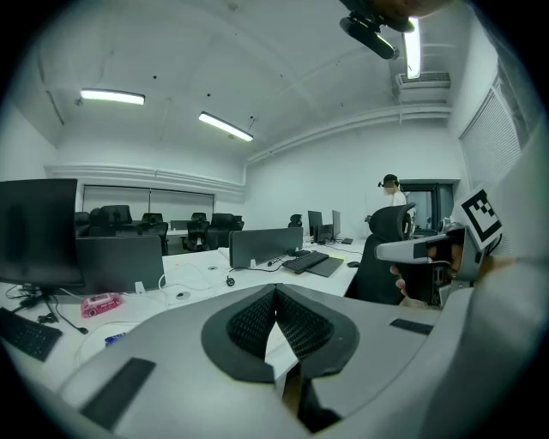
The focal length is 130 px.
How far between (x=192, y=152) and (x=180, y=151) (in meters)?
0.293

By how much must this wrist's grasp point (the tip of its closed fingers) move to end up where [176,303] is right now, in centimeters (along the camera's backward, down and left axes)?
(-27.2, 27.0, 38.8)

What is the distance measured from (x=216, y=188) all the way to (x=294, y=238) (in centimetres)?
302.1

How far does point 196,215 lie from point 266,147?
2.572m

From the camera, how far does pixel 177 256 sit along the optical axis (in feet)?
3.068

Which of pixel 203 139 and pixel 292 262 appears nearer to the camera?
pixel 292 262

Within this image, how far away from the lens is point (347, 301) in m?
0.070

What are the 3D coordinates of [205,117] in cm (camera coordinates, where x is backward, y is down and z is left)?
(-172.8, -178.4, 117.9)

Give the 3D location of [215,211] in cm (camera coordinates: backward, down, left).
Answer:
(-361.6, -28.9, 171.2)

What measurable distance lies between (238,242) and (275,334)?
54.8 centimetres

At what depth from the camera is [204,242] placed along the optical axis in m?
2.732

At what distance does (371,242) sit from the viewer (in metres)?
0.639

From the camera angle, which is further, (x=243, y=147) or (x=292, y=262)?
(x=243, y=147)

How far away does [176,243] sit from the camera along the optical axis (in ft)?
8.459

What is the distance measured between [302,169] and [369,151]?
1.428 meters

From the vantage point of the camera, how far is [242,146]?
3.407 metres

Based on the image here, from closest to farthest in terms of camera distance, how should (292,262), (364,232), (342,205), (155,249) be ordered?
(155,249), (292,262), (364,232), (342,205)

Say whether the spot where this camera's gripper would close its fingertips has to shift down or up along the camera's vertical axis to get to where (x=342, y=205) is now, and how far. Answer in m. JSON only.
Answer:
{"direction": "up", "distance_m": 0.348}

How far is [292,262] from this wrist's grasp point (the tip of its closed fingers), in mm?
748

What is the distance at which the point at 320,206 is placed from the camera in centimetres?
251.9

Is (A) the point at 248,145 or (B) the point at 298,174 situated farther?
(A) the point at 248,145

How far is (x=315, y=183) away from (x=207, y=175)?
2.616m

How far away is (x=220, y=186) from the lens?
132.39 inches

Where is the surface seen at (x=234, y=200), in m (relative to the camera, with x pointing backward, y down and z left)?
(-4.016, -0.672, 1.259)

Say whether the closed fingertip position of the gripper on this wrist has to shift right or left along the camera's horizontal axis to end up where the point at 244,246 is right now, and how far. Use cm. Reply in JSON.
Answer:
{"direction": "left", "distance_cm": 19.2}

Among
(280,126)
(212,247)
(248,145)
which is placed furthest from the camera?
(248,145)

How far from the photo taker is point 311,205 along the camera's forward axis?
2.642 meters
